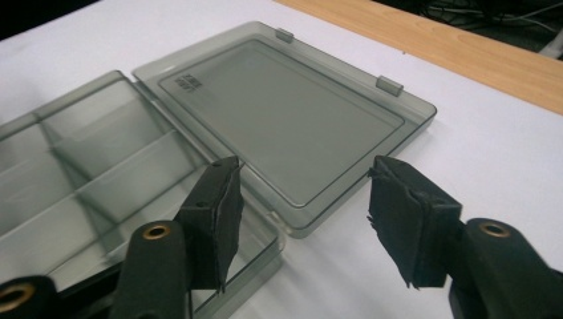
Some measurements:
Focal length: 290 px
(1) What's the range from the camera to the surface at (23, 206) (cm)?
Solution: 18.7
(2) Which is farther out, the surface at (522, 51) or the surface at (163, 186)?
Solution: surface at (522, 51)
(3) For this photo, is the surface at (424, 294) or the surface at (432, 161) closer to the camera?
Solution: surface at (424, 294)
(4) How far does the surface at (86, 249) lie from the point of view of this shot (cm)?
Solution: 18.0
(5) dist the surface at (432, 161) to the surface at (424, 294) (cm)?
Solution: 8.7
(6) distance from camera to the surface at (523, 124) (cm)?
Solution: 20.3
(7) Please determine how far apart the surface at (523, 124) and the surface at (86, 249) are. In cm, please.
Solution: 30.6
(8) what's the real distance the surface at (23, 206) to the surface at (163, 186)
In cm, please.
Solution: 9.0
